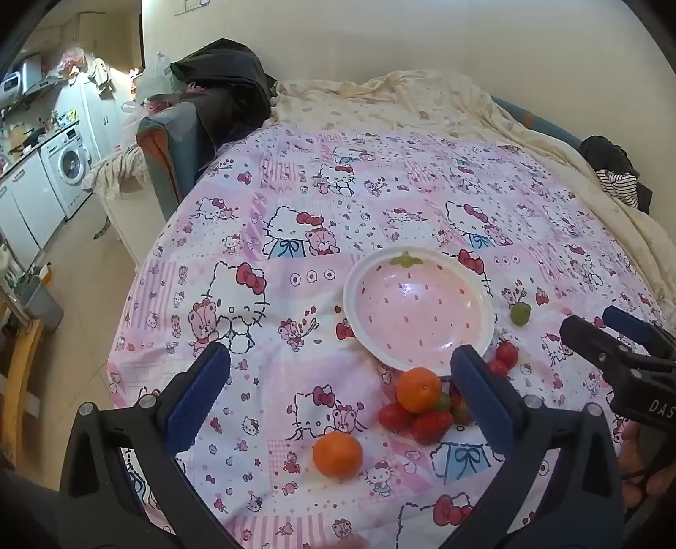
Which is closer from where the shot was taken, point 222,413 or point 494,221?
point 222,413

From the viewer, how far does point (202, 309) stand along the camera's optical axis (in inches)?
11.04

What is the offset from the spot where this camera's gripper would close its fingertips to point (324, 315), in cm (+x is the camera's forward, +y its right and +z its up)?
(17.4, -1.8, -1.7)

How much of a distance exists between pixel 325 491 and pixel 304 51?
67.40 inches

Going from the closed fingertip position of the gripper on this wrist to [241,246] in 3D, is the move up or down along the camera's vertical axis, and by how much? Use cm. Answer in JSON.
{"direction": "up", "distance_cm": 6.9}

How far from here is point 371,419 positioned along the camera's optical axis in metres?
0.223

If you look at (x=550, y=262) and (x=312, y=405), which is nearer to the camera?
(x=312, y=405)

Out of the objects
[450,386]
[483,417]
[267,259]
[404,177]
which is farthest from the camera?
[404,177]

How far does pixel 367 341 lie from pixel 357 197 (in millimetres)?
311

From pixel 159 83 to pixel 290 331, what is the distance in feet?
3.600

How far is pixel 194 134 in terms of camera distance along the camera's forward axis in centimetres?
44.7

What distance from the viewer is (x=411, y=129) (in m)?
0.890

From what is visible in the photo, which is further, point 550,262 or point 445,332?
point 550,262

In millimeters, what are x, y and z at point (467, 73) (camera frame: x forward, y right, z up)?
(1135, 801, 1247)

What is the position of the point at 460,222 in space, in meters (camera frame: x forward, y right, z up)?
(0.443, 0.224, 0.091)

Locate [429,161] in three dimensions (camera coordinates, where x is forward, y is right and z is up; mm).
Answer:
(606, 233, 285)

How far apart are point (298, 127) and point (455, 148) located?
1.779 ft

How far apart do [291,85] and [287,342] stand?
1452 millimetres

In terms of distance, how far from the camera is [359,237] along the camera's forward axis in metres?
0.402

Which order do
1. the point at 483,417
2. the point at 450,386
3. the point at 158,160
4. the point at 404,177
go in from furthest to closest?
1. the point at 404,177
2. the point at 158,160
3. the point at 450,386
4. the point at 483,417

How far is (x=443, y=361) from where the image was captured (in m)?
0.269

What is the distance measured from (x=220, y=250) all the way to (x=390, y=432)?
0.305m

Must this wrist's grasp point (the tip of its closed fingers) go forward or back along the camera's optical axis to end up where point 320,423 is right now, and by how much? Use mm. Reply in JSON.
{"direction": "forward", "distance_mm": 84}

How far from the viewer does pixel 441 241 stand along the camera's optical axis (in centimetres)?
39.7

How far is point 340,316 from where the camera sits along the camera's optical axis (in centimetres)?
30.5

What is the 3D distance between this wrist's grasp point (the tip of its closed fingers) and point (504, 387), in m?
0.083

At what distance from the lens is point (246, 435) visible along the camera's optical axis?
19.6 centimetres
